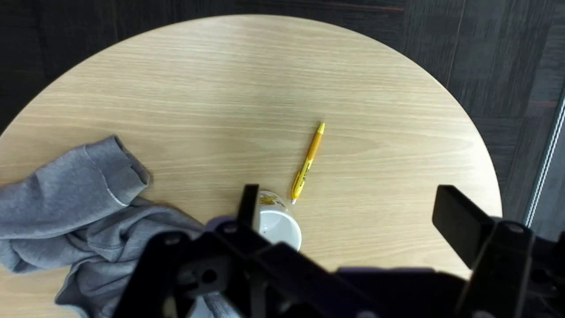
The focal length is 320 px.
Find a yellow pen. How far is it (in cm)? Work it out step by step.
Position in the image: (301, 177)
Opposite edges: (291, 202), (321, 122)
Span in pixels = √((321 - 291)² + (202 - 122)²) = 85 px
Real span ≈ 13.4 cm
Distance = focal length · real span / span in pixels = 320 · 13.4 / 85 = 50.4 cm
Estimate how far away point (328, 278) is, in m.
0.084
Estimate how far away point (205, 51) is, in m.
0.425
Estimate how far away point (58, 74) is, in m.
1.072
